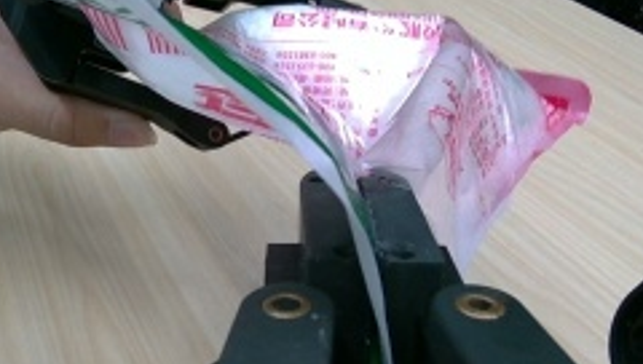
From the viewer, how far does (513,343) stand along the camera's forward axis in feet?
0.217

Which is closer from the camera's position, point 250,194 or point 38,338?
point 38,338

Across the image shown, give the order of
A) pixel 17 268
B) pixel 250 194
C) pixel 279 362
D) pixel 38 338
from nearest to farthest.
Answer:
pixel 279 362 < pixel 38 338 < pixel 17 268 < pixel 250 194

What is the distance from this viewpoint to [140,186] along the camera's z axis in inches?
13.19

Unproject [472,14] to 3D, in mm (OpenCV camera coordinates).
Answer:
(141, -157, 549)

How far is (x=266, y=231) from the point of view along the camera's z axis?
0.317 meters

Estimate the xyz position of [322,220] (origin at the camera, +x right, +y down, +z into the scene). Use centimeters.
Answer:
(0.0, 0.6, 9.1)

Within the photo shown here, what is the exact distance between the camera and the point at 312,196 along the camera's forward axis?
0.100 meters

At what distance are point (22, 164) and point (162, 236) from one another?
106mm

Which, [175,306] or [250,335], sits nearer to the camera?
[250,335]

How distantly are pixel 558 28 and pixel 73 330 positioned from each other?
0.483m

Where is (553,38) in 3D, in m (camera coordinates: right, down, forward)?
(0.206, -0.128, 0.526)

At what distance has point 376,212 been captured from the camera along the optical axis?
0.094m

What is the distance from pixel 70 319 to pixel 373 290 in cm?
22.9

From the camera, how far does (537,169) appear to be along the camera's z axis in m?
0.379

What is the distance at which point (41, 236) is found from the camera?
0.980ft

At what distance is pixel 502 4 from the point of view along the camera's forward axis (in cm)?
57.3

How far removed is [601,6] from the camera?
62.67 inches

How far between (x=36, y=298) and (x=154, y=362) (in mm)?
69

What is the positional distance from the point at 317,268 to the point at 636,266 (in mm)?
302

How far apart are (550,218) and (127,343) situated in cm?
24.4

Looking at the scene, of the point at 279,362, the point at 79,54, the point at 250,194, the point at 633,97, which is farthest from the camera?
the point at 633,97
